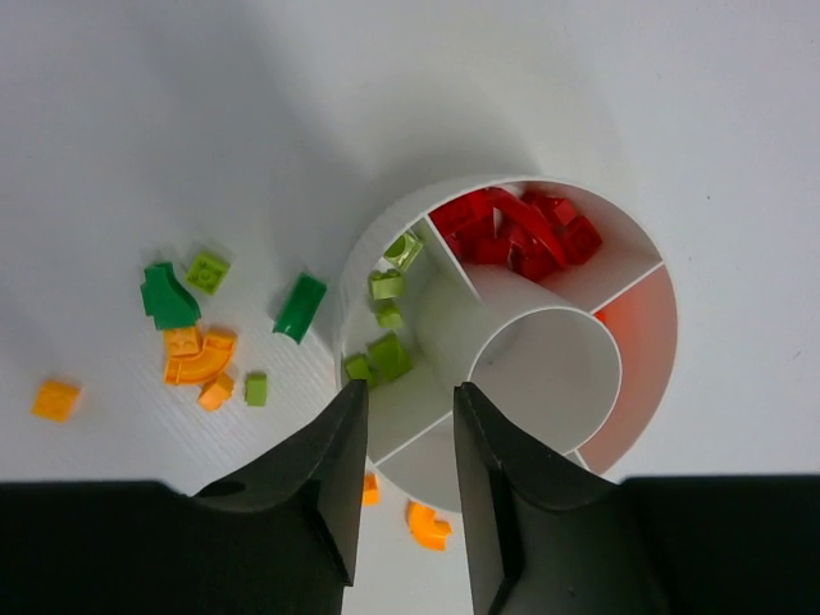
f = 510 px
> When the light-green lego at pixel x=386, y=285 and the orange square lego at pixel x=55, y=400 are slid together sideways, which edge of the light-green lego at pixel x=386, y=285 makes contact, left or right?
left
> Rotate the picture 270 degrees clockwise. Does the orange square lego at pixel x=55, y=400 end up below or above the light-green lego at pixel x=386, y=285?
below
